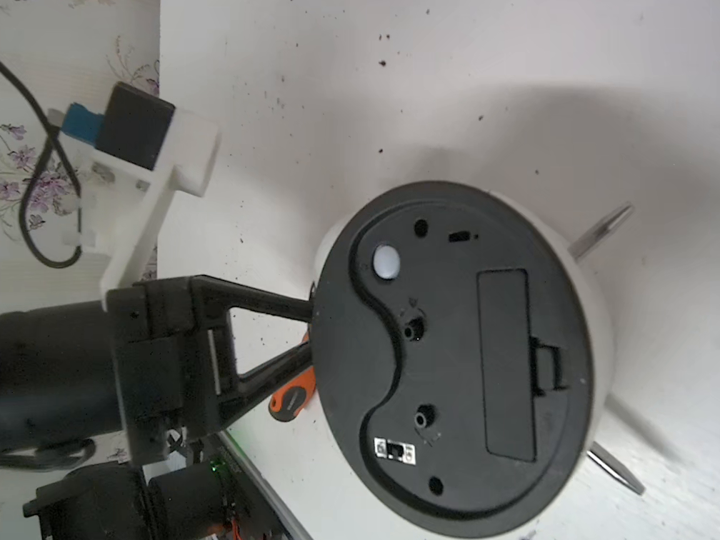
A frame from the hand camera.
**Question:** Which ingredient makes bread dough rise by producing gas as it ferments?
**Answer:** Yeast

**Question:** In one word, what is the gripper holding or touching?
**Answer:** Clock

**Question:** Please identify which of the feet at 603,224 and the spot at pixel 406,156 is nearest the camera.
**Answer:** the feet at 603,224

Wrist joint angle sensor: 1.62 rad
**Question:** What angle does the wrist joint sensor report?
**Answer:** The wrist joint sensor reports 1.62 rad.

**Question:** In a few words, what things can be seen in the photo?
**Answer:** Round black-backed device, gripper, orange-and-black object, cable, floral wallpaper

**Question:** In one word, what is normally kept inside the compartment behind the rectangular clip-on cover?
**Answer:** Batteries

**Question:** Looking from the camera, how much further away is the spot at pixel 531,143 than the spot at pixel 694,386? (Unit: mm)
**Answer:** Close to 47 mm.

